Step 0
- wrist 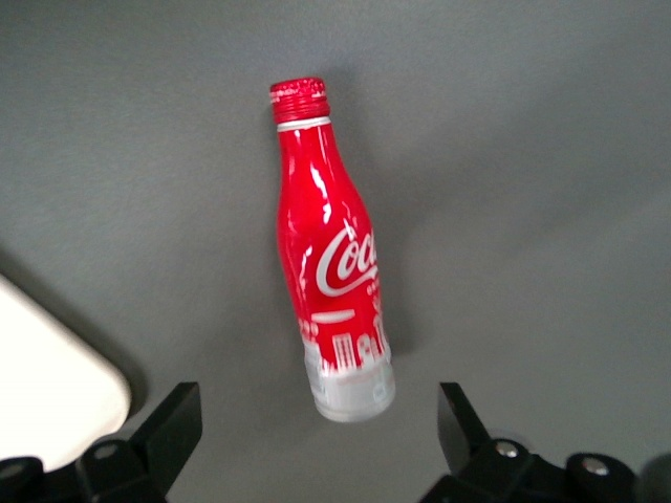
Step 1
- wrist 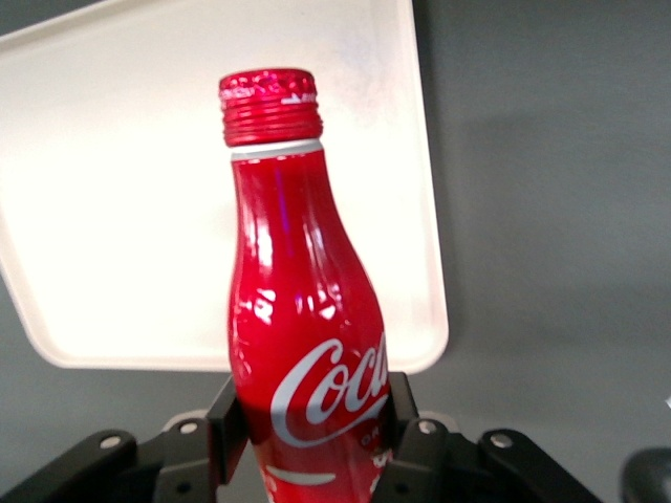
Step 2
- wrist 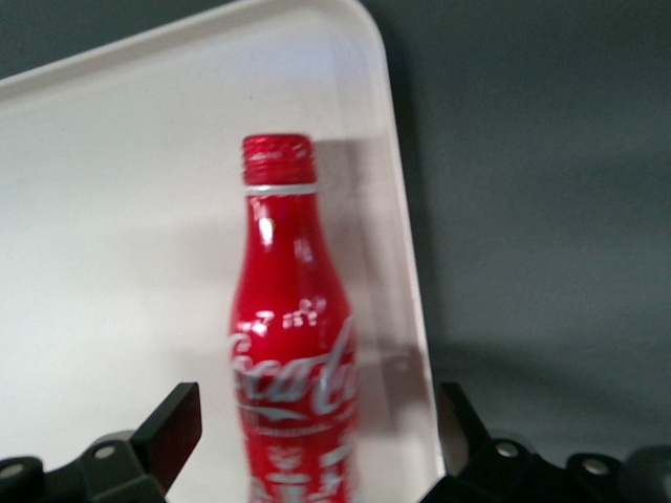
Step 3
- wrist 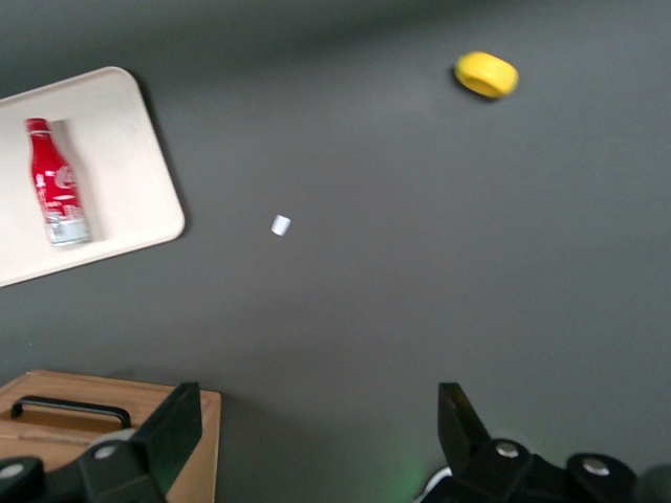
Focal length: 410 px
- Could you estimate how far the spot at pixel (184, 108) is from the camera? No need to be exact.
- 60 centimeters
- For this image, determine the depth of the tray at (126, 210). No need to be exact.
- 63 centimeters
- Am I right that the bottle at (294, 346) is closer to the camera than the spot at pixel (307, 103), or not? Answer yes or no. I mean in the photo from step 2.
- yes
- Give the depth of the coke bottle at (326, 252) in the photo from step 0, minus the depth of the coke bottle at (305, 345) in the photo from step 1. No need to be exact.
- 8 centimeters
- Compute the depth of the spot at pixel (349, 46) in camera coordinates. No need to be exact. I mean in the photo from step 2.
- 16 centimeters
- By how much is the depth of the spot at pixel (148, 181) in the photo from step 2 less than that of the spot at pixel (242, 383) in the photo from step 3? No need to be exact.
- 49 centimeters
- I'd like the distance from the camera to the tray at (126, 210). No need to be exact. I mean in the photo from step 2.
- 20 centimeters
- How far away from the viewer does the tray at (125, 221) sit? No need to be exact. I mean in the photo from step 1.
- 30 centimeters
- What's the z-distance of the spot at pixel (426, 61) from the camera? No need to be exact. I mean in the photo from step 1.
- 22 centimeters
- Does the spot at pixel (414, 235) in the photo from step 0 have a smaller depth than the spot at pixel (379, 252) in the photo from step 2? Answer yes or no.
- no
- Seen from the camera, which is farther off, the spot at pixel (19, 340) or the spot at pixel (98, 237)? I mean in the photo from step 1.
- the spot at pixel (19, 340)
